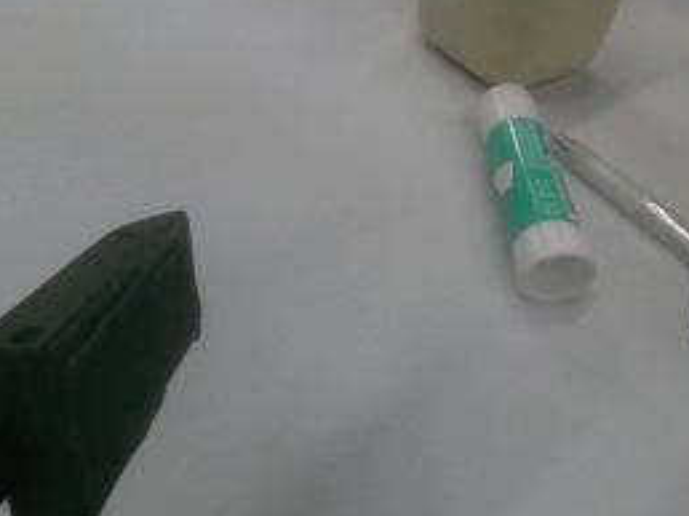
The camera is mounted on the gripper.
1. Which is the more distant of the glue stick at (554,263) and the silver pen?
The silver pen.
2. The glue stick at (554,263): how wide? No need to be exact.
0.02 m.
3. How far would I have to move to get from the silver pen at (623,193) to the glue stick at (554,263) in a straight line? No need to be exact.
0.07 m.
